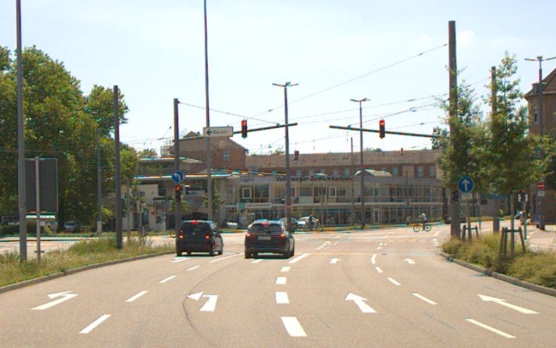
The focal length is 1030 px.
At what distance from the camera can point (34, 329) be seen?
14.8 metres

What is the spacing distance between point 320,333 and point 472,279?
564 inches

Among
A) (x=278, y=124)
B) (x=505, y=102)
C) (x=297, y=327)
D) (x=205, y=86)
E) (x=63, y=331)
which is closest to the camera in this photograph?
(x=63, y=331)

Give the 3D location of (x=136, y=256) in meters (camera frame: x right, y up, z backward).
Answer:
(-5.50, -3.05, -39.74)

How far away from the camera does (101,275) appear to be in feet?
96.2

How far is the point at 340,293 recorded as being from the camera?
22873mm

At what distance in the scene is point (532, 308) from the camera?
19.4 m

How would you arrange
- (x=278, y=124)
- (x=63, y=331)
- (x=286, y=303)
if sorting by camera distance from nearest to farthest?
(x=63, y=331) → (x=286, y=303) → (x=278, y=124)

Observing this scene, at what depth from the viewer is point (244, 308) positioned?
18894 mm

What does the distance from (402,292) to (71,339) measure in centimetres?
1150

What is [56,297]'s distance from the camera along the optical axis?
21.1 meters

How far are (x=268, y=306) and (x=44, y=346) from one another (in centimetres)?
695

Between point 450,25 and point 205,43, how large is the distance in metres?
14.6

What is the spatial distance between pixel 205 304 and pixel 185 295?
273 centimetres

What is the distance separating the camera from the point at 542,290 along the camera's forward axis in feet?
79.0

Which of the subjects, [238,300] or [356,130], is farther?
[356,130]

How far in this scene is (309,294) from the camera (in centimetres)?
2273

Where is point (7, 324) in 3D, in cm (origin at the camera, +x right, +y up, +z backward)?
(-411, -217, -1541)

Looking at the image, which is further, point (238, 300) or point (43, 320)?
point (238, 300)

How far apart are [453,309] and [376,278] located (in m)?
9.74

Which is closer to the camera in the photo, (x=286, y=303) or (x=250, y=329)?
(x=250, y=329)

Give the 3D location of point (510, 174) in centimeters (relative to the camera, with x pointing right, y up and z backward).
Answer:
(702, -2, -3171)

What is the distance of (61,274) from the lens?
27.9 metres
